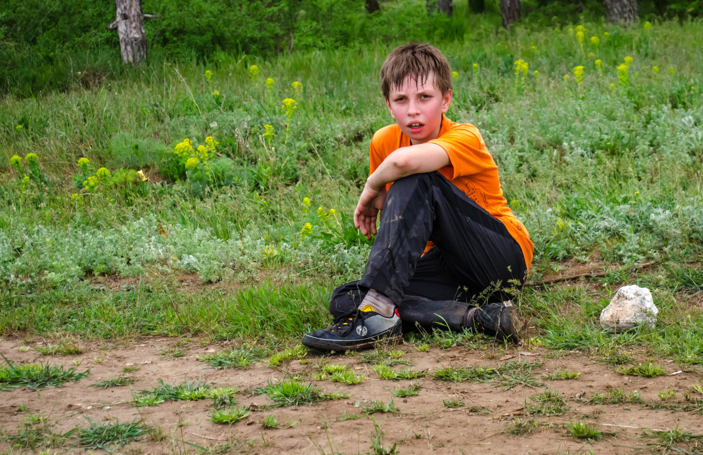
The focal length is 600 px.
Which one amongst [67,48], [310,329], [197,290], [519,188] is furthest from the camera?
[67,48]

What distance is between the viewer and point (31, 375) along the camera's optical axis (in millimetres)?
2883

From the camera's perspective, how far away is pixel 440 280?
3469mm

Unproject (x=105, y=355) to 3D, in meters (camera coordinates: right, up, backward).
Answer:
(-1.35, -0.70, -3.30)

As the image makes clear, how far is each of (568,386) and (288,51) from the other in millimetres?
9237

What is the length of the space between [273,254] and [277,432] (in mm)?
2493

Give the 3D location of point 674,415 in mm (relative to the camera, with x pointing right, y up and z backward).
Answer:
(1140, -665, -2123)

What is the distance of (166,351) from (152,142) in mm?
4105

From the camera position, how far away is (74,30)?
1029 cm

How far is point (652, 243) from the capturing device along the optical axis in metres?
3.84

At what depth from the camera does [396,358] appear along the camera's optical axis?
298 cm

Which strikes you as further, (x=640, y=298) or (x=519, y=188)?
(x=519, y=188)

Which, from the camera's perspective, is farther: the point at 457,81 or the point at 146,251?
the point at 457,81

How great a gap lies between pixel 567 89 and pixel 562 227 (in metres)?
3.34

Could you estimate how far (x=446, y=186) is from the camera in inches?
122

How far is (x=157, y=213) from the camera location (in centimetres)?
571

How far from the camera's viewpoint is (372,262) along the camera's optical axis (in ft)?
10.0

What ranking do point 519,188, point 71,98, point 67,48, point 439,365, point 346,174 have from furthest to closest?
point 67,48, point 71,98, point 346,174, point 519,188, point 439,365

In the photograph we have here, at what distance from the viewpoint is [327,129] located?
692 cm

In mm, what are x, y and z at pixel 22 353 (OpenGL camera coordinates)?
(-1834, -706, -3350)

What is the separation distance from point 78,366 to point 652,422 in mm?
2654

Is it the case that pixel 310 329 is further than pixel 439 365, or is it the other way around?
pixel 310 329

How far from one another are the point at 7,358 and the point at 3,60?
25.2ft
